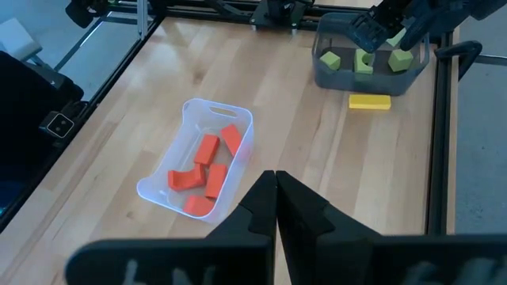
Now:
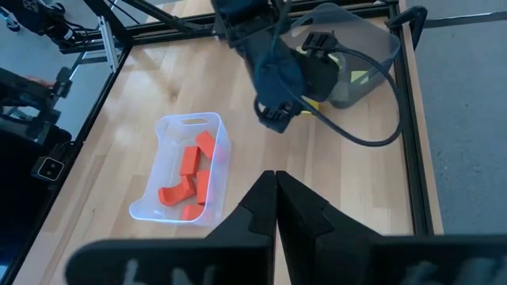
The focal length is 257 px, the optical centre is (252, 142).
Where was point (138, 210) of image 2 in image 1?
[143, 188]
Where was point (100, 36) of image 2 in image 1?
[135, 0]
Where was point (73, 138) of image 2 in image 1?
[86, 98]
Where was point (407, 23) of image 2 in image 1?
[457, 56]
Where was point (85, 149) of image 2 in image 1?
[98, 112]
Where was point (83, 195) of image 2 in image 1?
[88, 160]
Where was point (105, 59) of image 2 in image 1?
[133, 23]
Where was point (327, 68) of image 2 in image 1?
moved
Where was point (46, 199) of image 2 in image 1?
[49, 154]
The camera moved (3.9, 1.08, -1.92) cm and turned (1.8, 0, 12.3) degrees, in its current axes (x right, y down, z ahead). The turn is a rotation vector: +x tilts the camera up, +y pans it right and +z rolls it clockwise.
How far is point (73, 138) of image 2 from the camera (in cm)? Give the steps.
Match in image 1: (86, 98)
Lens distortion: small
Without the rotation = (86, 98) rotated by (-1.8, 0, -12.3) degrees = (82, 142)
Disparity in x = 82 − 73 = 9 px, too small to triangulate
Depth ≈ 65.7 cm
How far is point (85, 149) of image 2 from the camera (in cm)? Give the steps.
Match in image 1: (98, 112)
Lens distortion: small
Without the rotation = (98, 112) rotated by (-1.8, 0, -12.3) degrees = (96, 154)
Disparity in x = 96 − 85 = 11 px
Pixels from centre = 96 − 252 = -156 px
Depth = (focal length × move right − pixels from centre × move ahead) / disparity = (257 × 3.9 − (-156) × (-1.92)) / 11 = (1002.3 − 299.52) / 11 = 702.78 / 11 = 63.9 cm
